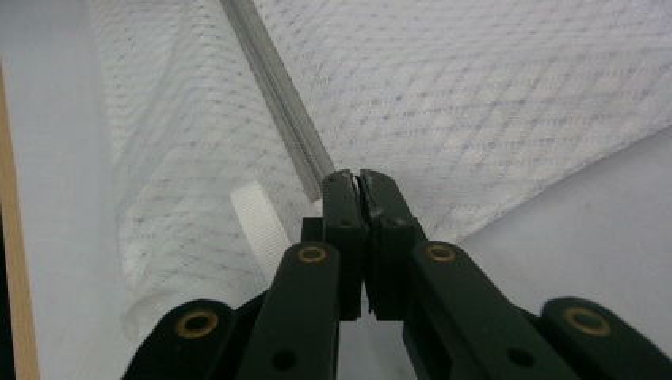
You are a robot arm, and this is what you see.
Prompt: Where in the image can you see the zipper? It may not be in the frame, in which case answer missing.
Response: column 278, row 95

